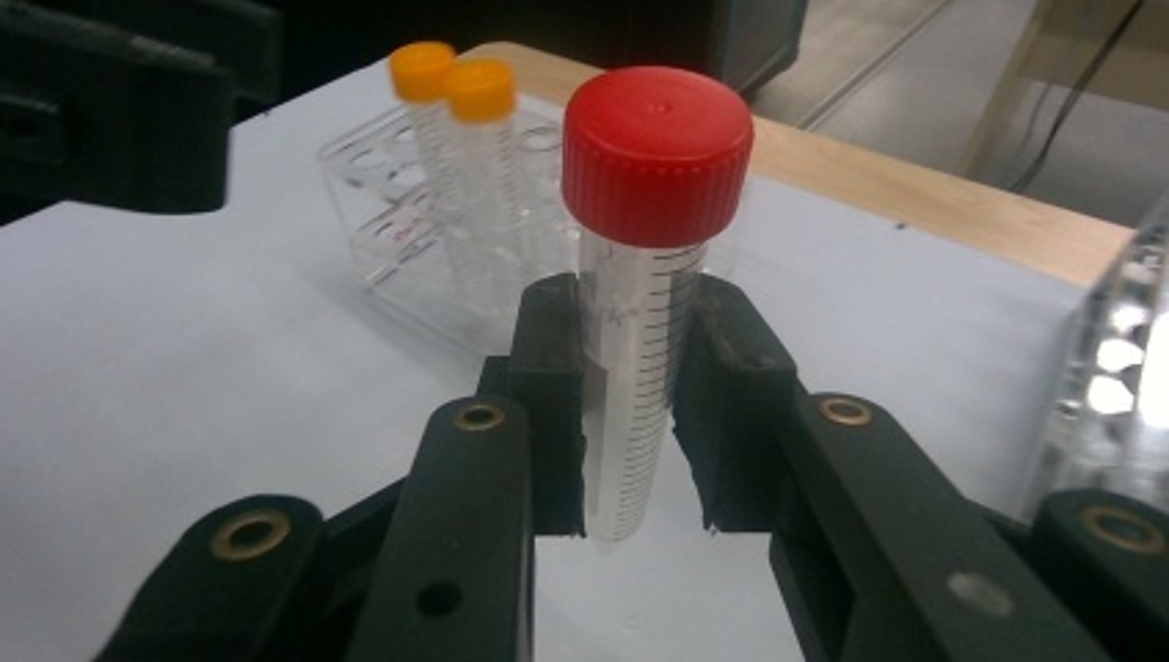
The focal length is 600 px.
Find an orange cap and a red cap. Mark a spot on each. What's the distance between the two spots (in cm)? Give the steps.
Orange cap: pixel (423, 59), depth ≈ 18.3 cm
Red cap: pixel (660, 131), depth ≈ 5.8 cm
Difference across the image ≈ 8.5 cm
Depth difference = 18.3 − 5.8 = 12.5 cm
Total distance = √(difference across the image² + depth difference²) = √(8.5² + 12.5²) = 15.1 cm
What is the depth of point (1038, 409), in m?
0.234
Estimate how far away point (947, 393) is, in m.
0.242
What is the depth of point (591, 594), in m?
0.192
